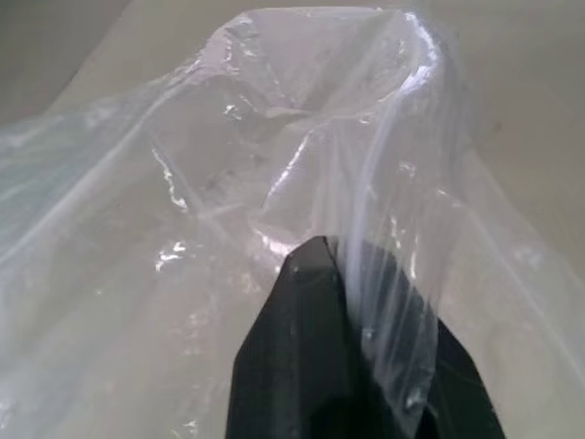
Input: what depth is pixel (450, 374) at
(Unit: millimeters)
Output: 64
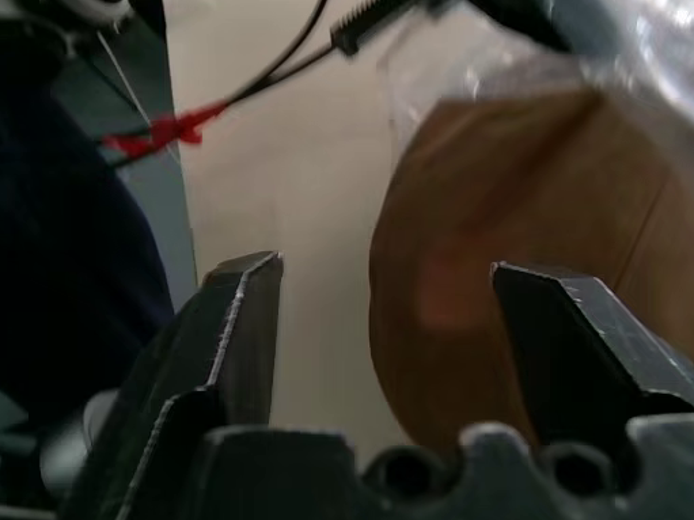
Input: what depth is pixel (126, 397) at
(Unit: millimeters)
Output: 67
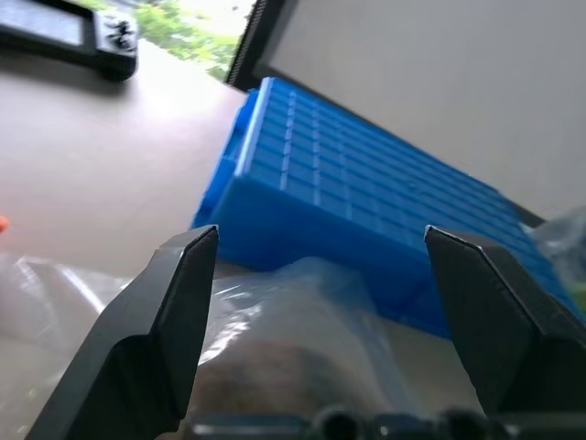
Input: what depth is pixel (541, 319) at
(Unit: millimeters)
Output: 62
